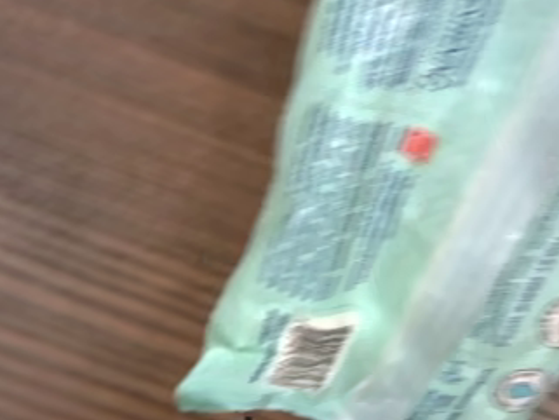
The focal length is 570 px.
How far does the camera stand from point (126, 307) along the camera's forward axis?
0.153 m

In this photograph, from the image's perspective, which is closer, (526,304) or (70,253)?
(526,304)

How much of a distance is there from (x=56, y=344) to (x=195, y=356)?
0.133ft

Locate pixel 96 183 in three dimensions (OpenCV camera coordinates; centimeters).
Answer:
(-4.4, -0.6, 14.1)

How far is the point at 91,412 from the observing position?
169 mm

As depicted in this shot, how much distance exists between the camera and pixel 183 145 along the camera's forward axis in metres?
0.134

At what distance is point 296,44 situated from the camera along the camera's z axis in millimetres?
122

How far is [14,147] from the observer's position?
5.56 inches

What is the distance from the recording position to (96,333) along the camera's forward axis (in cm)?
15.8

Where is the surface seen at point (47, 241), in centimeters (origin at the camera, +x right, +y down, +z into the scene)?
(-6.0, 0.8, 14.9)

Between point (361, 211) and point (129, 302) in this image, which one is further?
point (129, 302)

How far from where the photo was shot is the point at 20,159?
0.142 meters

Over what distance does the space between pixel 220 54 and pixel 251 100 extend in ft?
0.038

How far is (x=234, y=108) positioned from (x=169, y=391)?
0.275 ft

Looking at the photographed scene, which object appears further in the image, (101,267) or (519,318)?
(101,267)

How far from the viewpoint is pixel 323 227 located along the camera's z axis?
4.63 inches

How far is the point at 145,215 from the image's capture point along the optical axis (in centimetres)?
14.2

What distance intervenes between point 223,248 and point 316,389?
41mm

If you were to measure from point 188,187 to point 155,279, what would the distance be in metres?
0.028

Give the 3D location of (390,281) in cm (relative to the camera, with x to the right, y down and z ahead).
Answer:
(2.4, 1.6, 12.2)
